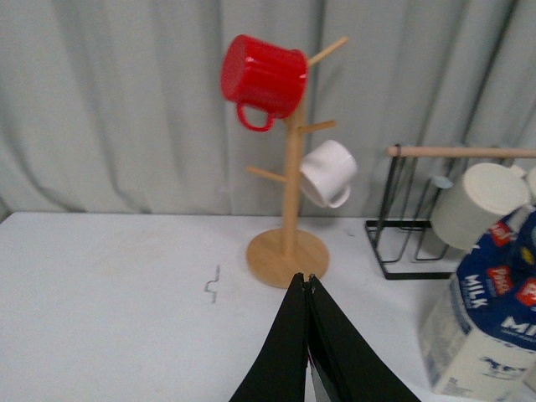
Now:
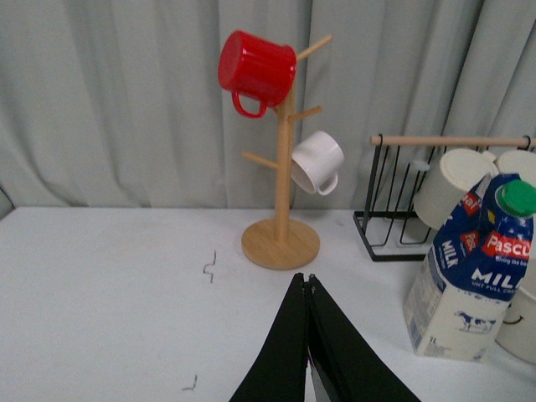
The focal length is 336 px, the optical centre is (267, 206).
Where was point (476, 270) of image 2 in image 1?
[509, 318]
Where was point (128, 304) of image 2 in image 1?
[125, 327]
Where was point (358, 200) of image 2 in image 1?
[370, 208]
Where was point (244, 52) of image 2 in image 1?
[250, 60]
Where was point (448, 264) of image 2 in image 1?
[474, 303]
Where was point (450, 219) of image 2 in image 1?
[477, 249]
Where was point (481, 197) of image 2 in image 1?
[515, 230]
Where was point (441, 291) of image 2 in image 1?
[466, 332]
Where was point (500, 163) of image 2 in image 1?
[530, 179]
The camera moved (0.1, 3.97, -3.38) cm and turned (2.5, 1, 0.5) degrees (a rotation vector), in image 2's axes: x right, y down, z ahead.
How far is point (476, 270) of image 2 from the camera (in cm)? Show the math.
Same point in image 1: (509, 318)
Lens distortion: small
Corrected for the turn = (509, 318) rotated by (-2.5, -1, -0.5) degrees = (505, 331)
Shift in y = 331 − 270 = 61 px
Pixels from centre = 331 − 206 = 125 px
Depth = (focal length × move down − pixels from centre × move ahead) ÷ shift = (336 × 3.97 − 125 × (-3.38)) ÷ 61 = (1333.92 − (-422.5)) ÷ 61 = 1756.42 ÷ 61 = 28.8 cm
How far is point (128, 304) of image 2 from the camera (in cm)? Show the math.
Same point in image 1: (125, 327)
Lens distortion: small
Corrected for the turn = (125, 327) rotated by (-2.5, -1, -0.5) degrees = (117, 346)
Shift in y = 346 − 304 = 42 px
Pixels from centre = 346 − 206 = 140 px
Depth = (focal length × move down − pixels from centre × move ahead) ÷ shift = (336 × 3.97 − 140 × (-3.38)) ÷ 42 = (1333.92 − (-473.2)) ÷ 42 = 1807.12 ÷ 42 = 43.0 cm
